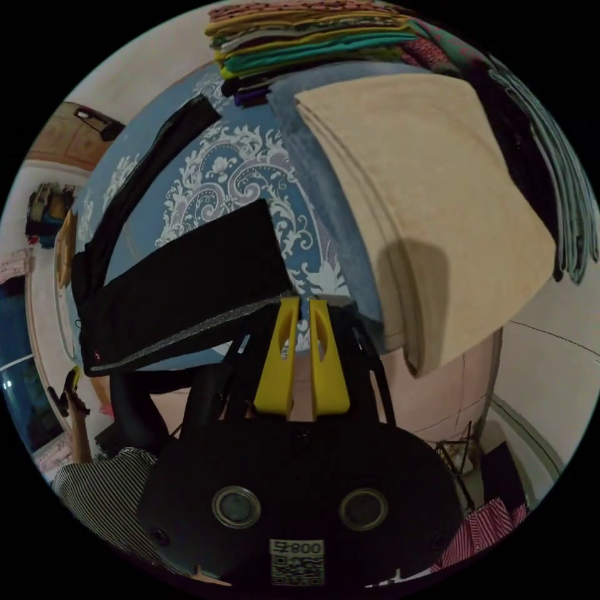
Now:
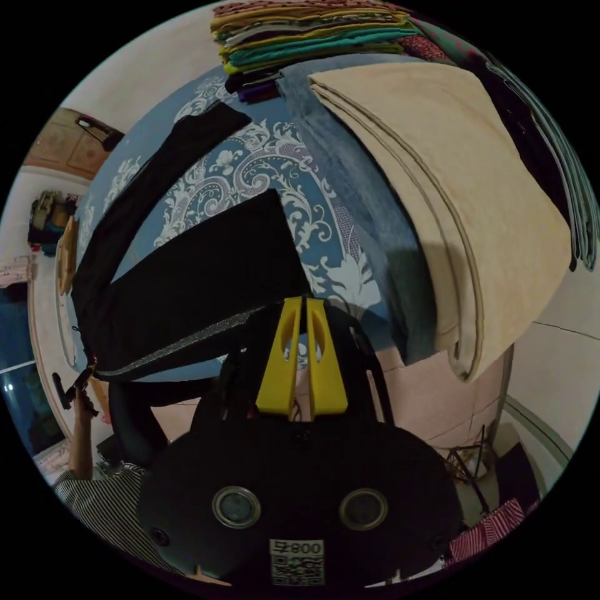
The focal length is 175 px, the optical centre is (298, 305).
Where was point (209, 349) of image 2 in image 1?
[207, 340]
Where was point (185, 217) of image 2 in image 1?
[184, 221]
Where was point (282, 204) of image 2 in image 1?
[270, 214]
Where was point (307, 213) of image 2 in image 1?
[292, 223]
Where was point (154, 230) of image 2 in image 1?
[155, 231]
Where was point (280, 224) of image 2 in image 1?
[268, 232]
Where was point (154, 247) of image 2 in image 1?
[155, 247]
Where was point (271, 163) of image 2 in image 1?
[262, 172]
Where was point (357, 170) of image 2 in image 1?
[329, 196]
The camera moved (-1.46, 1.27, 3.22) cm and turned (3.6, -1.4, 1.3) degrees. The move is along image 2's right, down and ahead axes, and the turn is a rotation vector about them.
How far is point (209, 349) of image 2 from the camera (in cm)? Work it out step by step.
In image 1: (207, 340)
Lens distortion: too large to triangulate
Estimated depth: about 20.8 cm
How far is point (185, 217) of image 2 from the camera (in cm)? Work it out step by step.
In image 1: (184, 221)
Lens distortion: too large to triangulate
Estimated depth: about 20.7 cm
